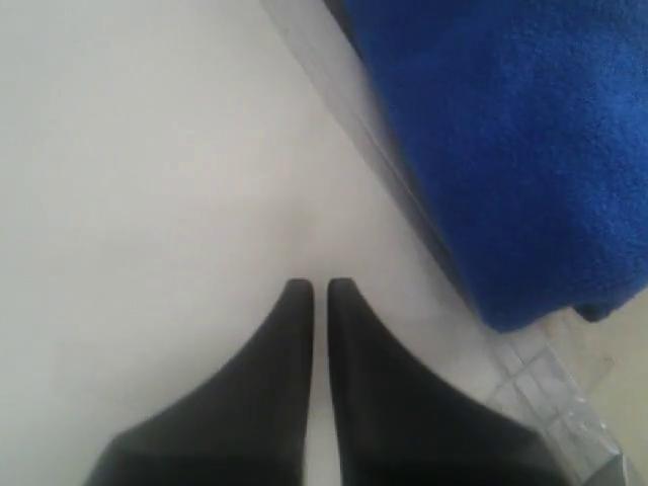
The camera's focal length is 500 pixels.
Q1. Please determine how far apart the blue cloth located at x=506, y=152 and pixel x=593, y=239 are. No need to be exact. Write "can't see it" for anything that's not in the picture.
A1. 0.03m.

